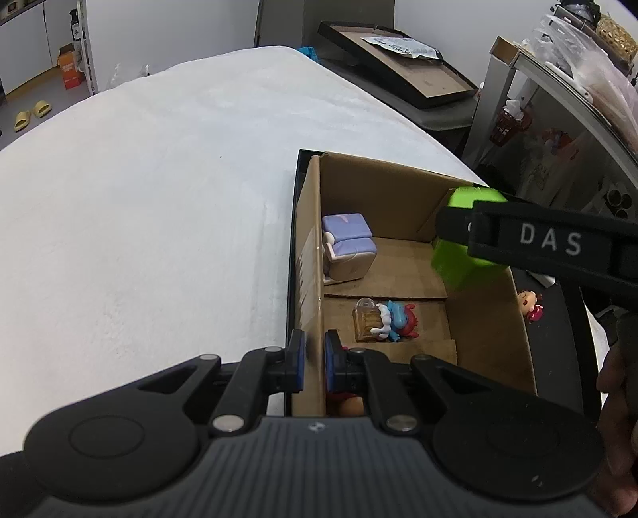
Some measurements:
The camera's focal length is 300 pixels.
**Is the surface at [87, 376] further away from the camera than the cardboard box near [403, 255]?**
no

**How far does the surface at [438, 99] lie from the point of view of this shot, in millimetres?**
approximately 546 mm

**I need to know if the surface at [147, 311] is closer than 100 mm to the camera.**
no

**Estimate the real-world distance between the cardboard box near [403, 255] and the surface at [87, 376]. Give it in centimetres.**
approximately 31.3 cm

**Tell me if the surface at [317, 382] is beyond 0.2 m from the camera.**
no

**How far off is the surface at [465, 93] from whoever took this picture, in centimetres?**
approximately 63.3 cm

